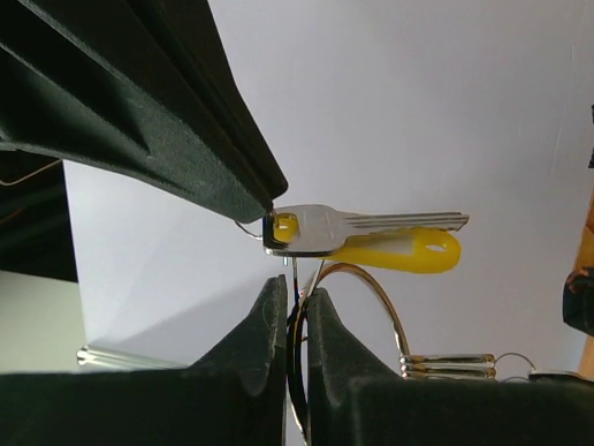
Prompt: Could you estimate how far the spot at pixel (x=528, y=316) is from the camera?
Response: About 70.0 cm.

Prompt: At what distance from the camera does the spot at pixel (x=429, y=15) appear?
Response: Roughly 61.7 cm from the viewpoint.

Prompt: So is the spot at pixel (x=249, y=37) further from the camera than 50 cm, would you say? (Y/N)
Response: Y.

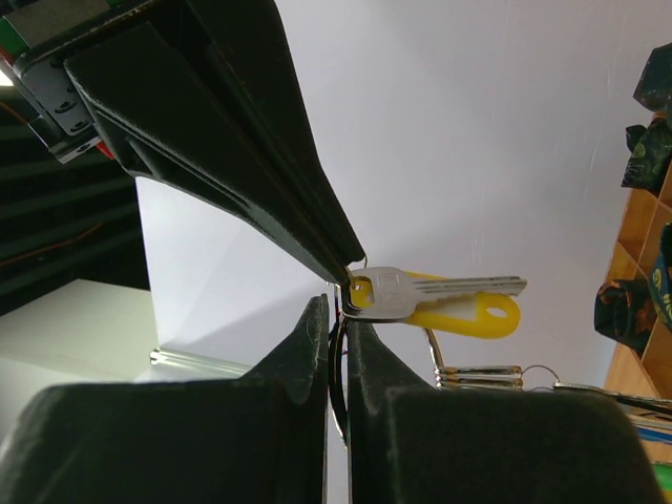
Prompt: Could you estimate how far the spot at pixel (x=320, y=428) is from the camera?
Response: About 5.0 cm.

Prompt: At what distance from the camera does the spot at pixel (x=586, y=85) appear?
Response: Roughly 57.4 cm from the viewpoint.

Prompt: So is the spot at pixel (x=230, y=285) further from the camera than 40 cm, would you say? (Y/N)
Response: Y.

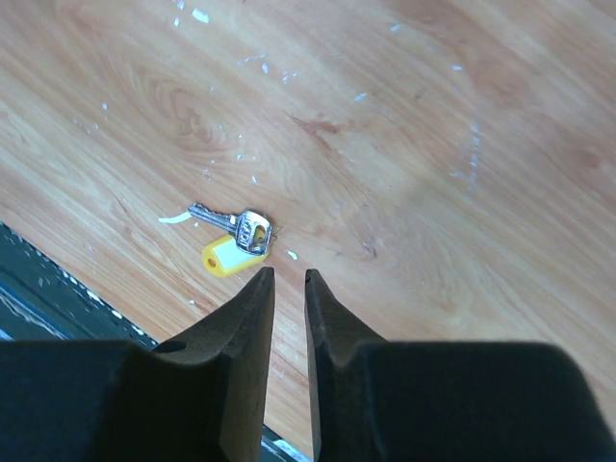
Prompt: Could you estimate how far the spot at pixel (x=438, y=56) is from the camera?
Response: About 14.8 cm.

Prompt: At what distance from the camera does the spot at pixel (x=528, y=136) appear?
Response: Roughly 15.0 cm from the viewpoint.

Prompt: So is the spot at pixel (x=24, y=19) further from the camera than 10 cm, would you say? (Y/N)
Response: Y.

